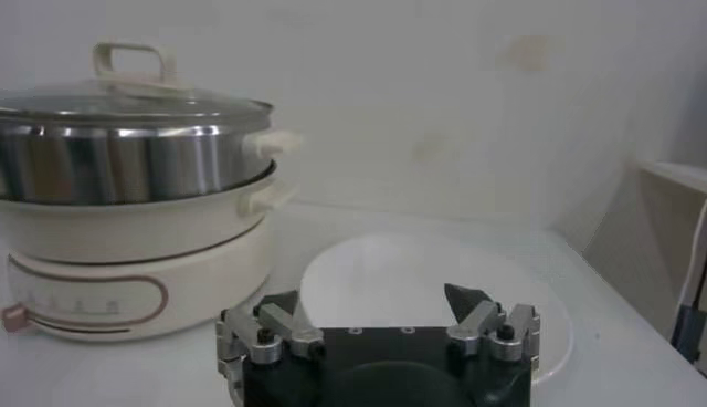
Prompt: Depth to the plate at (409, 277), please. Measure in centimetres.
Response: 50.9 centimetres.

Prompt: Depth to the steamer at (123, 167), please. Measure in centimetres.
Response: 29.9 centimetres.

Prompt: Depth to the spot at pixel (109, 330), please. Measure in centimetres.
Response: 35.3 centimetres.

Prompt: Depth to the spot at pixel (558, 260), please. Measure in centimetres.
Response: 60.3 centimetres.

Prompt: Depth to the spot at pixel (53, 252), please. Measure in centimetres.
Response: 32.4 centimetres.

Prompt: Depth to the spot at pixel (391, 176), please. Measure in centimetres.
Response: 74.5 centimetres.

